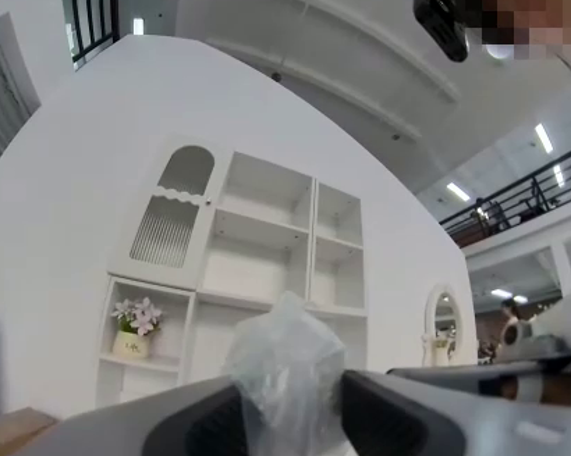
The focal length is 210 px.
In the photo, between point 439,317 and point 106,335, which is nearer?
point 106,335

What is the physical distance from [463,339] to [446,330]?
0.860 ft

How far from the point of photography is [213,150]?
901 mm

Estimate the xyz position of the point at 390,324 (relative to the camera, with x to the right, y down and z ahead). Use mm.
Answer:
(654, 583, 1111)

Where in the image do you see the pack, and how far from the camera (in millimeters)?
(284, 385), 81 millimeters

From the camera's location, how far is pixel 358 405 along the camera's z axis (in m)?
0.077

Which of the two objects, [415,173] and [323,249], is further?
[415,173]

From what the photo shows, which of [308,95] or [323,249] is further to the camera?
[308,95]

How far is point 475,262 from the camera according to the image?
2903 mm

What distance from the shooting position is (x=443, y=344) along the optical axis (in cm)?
105.2

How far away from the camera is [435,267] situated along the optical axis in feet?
5.050

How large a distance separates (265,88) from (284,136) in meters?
0.649

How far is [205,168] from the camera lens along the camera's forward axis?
2.772ft

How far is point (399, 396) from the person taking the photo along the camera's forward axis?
0.058m

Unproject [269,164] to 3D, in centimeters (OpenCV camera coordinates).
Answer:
(-7.6, -30.3, 100.4)

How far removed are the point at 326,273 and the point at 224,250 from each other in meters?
0.540

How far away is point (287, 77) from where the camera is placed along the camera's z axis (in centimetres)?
421.0

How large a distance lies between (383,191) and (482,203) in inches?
144.65
